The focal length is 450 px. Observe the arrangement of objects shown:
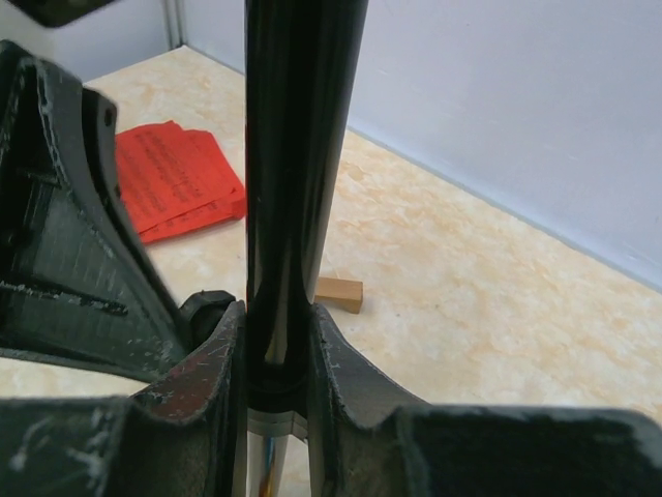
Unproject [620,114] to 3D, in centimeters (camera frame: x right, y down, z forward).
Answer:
(31.8, -14.8, 51.8)

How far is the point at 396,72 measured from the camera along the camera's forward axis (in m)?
0.647

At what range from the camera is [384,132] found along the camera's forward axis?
0.705m

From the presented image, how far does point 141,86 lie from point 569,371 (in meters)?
0.725

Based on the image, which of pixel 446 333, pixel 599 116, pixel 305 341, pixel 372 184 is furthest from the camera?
pixel 372 184

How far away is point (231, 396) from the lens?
9.5 centimetres

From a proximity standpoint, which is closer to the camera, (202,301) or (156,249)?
(202,301)

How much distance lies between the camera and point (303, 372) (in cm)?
12.7

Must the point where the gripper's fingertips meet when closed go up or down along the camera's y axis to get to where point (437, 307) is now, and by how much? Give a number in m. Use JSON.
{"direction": "down", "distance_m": 0.042}

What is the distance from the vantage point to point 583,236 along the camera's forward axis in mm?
601

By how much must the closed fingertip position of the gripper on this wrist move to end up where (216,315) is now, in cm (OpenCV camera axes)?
(-2.7, 0.4, 1.7)

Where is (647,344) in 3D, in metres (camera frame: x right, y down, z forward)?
(0.336, 0.102, 0.501)

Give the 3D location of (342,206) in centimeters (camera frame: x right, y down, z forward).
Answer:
(1.4, -5.4, 58.5)

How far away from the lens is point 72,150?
0.471 ft

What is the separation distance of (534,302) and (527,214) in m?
0.155

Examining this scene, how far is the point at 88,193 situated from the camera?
5.73 inches

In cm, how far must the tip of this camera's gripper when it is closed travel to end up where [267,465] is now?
5.2

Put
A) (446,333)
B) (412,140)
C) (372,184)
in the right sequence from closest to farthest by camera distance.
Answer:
1. (446,333)
2. (372,184)
3. (412,140)

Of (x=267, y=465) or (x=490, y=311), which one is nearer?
(x=267, y=465)

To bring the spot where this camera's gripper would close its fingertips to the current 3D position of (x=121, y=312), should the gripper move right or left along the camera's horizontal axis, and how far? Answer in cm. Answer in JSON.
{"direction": "left", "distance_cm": 5.6}

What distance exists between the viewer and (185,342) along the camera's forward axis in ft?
0.511

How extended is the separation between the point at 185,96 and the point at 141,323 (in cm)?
65.1

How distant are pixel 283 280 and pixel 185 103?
0.681 metres

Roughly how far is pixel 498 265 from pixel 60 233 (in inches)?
19.72

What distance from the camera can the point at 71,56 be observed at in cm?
72.5

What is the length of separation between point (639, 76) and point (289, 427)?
54.0 cm
